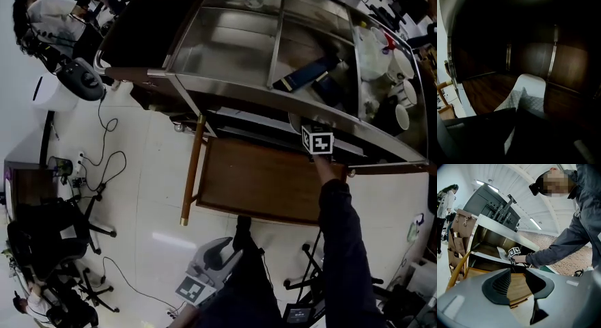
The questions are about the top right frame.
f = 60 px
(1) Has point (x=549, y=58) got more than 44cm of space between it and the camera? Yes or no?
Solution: No.
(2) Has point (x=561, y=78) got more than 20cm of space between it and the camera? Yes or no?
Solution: Yes.
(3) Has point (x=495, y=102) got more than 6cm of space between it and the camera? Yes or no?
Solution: Yes.
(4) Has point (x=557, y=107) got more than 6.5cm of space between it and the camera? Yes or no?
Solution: Yes.
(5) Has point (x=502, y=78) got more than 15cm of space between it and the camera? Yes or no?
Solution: Yes.
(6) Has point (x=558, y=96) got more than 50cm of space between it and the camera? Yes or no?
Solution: No.
